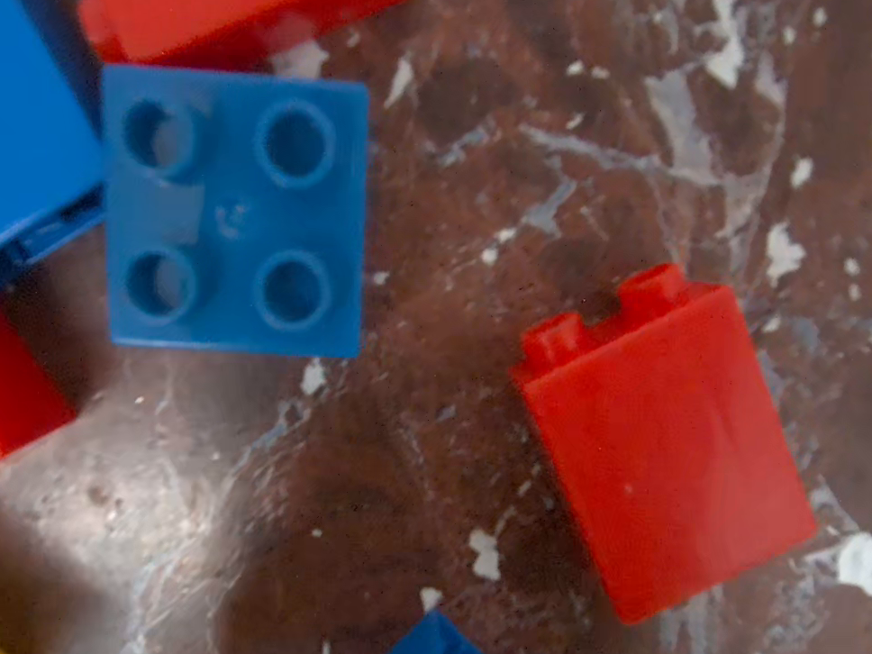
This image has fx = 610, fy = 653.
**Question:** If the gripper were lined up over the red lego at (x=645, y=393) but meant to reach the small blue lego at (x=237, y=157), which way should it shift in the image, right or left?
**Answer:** left

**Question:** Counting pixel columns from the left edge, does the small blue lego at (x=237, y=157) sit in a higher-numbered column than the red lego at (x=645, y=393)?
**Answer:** no

